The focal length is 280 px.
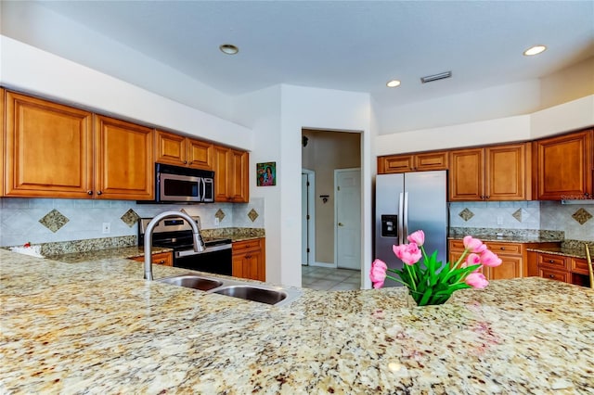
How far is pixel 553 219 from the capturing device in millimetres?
3344

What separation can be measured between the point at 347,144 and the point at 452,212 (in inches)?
93.2

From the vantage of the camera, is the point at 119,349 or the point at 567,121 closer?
the point at 119,349

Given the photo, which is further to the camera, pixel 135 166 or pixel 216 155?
pixel 216 155

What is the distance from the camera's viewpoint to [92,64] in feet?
8.41

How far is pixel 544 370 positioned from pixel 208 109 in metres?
3.95

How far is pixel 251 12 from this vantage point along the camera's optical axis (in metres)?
2.28

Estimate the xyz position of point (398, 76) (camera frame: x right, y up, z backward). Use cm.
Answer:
(123, 147, -341)

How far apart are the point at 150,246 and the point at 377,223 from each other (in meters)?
3.05

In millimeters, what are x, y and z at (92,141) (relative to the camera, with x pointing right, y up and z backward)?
(-1659, 455, -2277)

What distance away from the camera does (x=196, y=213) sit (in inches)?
141

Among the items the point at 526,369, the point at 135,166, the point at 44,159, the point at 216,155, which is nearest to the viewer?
the point at 526,369

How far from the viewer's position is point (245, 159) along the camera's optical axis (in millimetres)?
3840

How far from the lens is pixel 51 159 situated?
6.69 ft

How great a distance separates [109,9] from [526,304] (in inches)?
125

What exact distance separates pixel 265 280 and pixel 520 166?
3.44m

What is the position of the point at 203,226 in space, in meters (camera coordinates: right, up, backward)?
(-1.21, -0.38, -3.65)

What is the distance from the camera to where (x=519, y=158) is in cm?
339

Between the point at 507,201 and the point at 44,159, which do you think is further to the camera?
the point at 507,201

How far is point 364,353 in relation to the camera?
1.74 ft

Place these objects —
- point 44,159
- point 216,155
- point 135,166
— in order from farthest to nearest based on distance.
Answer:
point 216,155 > point 135,166 > point 44,159

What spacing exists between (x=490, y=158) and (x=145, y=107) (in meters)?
3.94

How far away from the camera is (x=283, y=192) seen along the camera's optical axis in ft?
11.8
